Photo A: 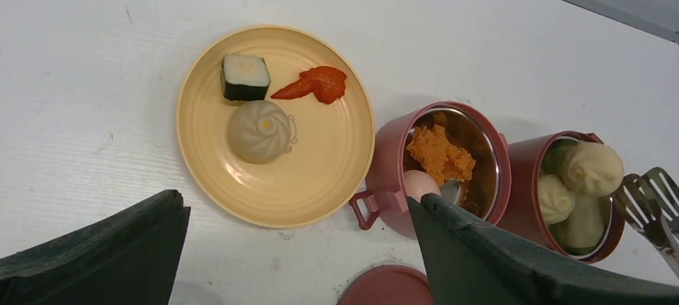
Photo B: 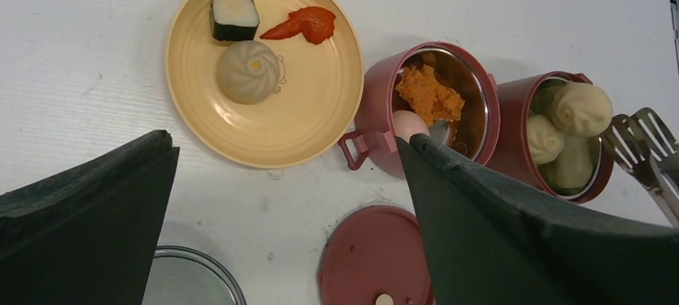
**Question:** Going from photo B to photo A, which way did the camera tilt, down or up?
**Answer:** up

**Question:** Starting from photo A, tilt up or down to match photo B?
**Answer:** down

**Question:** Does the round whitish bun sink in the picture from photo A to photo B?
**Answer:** no

